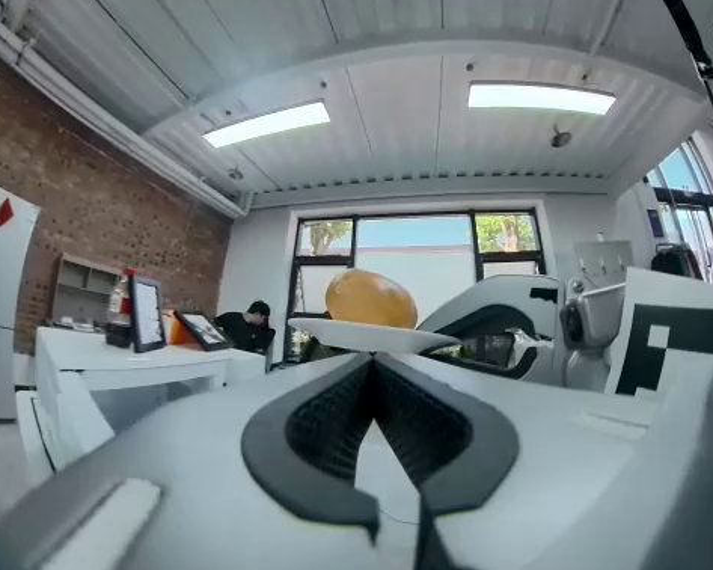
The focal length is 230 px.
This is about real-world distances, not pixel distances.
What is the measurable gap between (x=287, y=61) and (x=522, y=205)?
313.7cm

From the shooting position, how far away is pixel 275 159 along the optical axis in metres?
2.418

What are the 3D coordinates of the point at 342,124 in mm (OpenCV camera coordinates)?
(-153, -1504, 1822)

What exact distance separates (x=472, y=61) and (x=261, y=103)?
70.28 inches

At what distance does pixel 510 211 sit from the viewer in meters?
2.621

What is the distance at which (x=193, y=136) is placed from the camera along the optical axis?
1.932 meters

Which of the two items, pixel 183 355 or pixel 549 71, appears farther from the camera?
pixel 549 71

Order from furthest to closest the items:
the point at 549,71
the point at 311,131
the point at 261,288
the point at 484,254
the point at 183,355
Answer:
the point at 261,288 → the point at 484,254 → the point at 311,131 → the point at 549,71 → the point at 183,355

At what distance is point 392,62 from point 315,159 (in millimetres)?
1472

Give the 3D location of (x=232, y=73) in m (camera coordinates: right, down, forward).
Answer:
(-1.040, -1.616, 1.223)

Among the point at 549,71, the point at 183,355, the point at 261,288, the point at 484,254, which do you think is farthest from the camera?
the point at 261,288

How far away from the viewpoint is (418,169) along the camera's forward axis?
2.468 m

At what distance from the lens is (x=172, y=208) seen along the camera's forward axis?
2.445m

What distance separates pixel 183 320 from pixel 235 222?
11.689 feet

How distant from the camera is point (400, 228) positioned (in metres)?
3.089

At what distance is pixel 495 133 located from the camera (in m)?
1.684

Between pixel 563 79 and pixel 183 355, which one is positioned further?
pixel 563 79

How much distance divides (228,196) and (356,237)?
88.99 inches

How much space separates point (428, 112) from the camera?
157.3 cm

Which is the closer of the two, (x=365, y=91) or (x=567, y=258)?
(x=365, y=91)

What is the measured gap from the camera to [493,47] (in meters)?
0.758

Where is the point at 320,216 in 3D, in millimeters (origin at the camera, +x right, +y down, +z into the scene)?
(-572, -1048, 3397)

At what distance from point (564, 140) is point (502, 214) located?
152.2 cm
